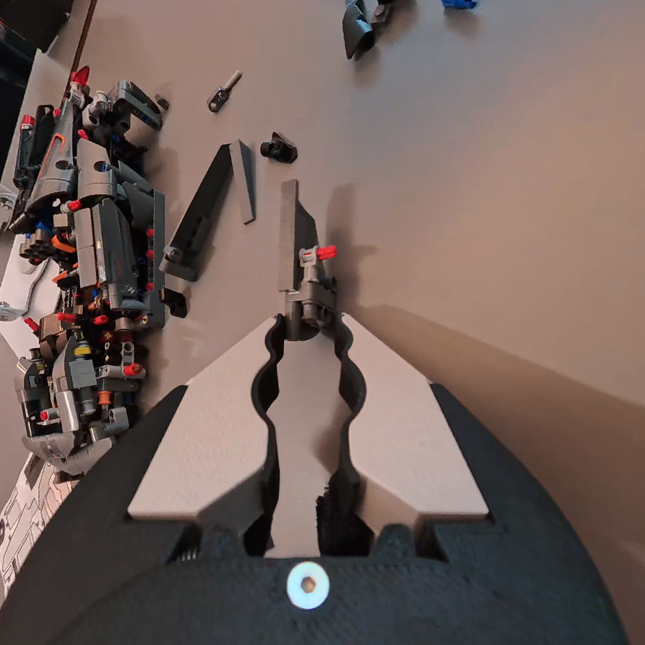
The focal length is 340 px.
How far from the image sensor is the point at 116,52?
340mm

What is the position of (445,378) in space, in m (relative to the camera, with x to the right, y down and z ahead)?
(0.046, 0.023, 0.128)

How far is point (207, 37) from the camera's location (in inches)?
10.17

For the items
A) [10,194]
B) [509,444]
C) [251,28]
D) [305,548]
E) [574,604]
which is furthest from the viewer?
[10,194]

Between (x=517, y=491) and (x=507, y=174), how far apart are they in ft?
0.376

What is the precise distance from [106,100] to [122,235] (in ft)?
0.338

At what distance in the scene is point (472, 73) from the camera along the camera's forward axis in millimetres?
148

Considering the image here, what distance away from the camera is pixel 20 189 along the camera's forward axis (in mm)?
234

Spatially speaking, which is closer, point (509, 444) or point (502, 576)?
point (502, 576)

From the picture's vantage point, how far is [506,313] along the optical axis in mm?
122

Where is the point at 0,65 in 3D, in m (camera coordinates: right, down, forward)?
(-0.754, -0.589, 0.817)

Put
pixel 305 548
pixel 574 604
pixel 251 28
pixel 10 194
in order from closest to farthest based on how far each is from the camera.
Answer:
pixel 574 604, pixel 305 548, pixel 251 28, pixel 10 194

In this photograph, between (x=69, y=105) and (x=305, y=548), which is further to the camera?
(x=69, y=105)

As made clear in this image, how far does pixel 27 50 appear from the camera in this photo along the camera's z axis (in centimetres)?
99.3

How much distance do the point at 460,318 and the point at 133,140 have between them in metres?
0.306

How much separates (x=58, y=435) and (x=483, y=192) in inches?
10.15

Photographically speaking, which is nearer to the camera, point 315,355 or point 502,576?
point 502,576

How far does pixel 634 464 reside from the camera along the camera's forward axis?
96mm

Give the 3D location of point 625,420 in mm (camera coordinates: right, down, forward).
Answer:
(89, 30, 100)

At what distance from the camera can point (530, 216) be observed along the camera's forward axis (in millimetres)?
126

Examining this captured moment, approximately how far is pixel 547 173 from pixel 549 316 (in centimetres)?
5.1

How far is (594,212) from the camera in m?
0.116

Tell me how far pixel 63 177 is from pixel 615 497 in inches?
12.33
